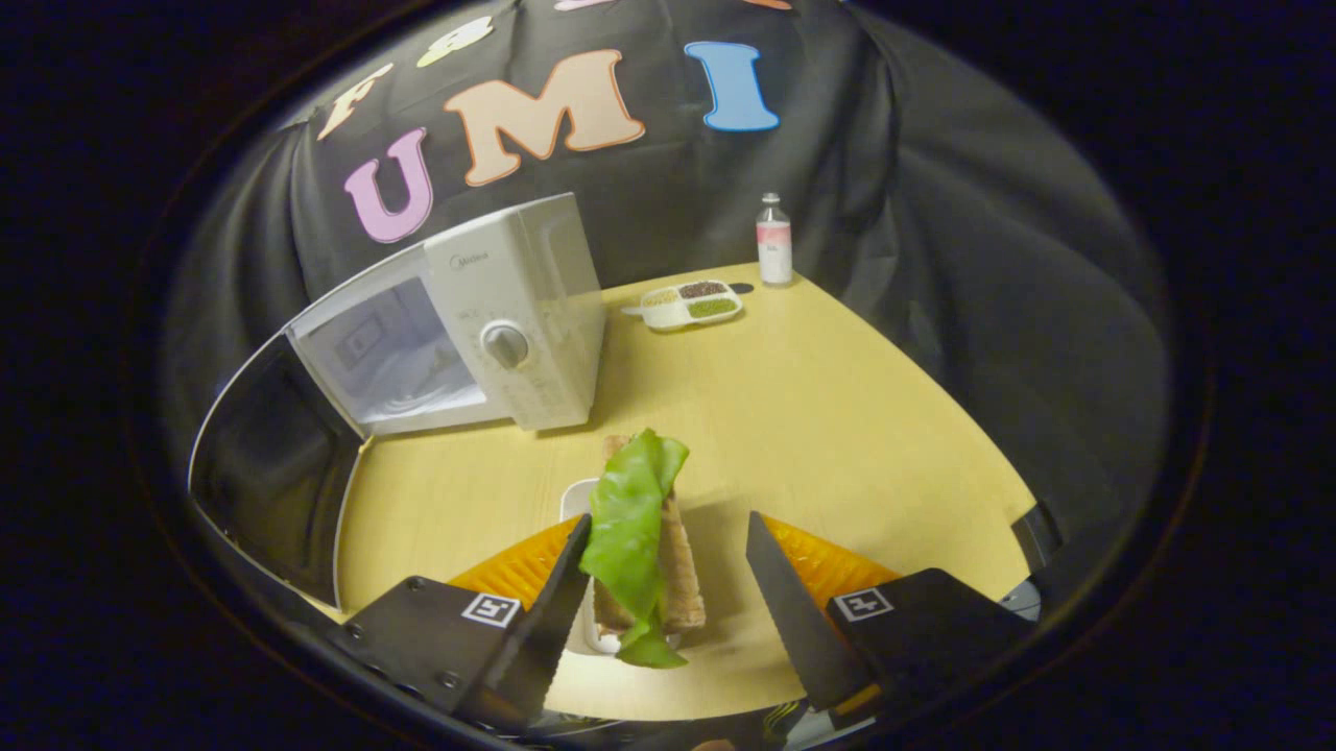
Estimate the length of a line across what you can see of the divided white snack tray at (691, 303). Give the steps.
True size ≈ 17.1 cm
Opposite edges: (635, 314), (739, 296)
Size in the image = √((739 - 635)² + (314 - 296)²) = 106 px
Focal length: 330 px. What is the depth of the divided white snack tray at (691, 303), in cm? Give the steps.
Depth = focal length · true size / size in the image = 330 · 17.1 / 106 = 53.2 cm
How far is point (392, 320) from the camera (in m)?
0.443
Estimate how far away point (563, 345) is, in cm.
29.5
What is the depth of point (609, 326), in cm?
52.7
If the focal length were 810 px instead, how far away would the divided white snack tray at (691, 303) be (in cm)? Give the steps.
Depth = focal length · true size / size in the image = 810 · 17.1 / 106 = 130.7 cm
